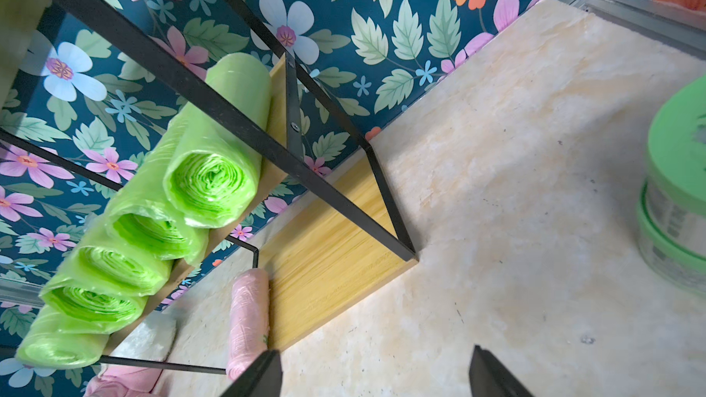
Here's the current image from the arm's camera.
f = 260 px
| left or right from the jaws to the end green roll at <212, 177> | left |
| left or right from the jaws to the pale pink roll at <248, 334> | left |
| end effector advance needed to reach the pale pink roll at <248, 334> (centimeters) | 16.8 |
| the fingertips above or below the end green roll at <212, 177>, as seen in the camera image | below |
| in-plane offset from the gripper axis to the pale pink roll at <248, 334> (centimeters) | left by 15.2; down by 18.2 |
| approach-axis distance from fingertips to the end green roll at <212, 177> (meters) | 0.084 |
